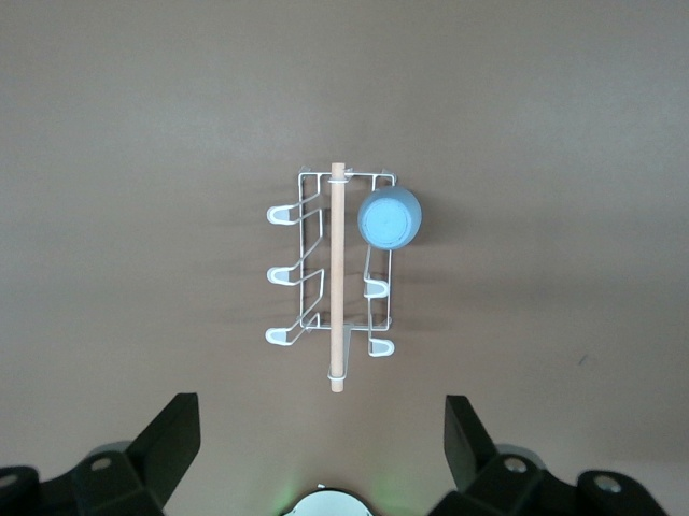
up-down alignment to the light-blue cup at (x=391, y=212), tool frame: up 3.6 inches
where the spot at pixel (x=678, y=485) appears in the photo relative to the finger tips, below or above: below
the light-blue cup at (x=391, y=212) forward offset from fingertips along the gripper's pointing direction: 10.9 inches
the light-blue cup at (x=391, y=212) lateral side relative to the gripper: right
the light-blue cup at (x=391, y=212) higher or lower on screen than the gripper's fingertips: higher
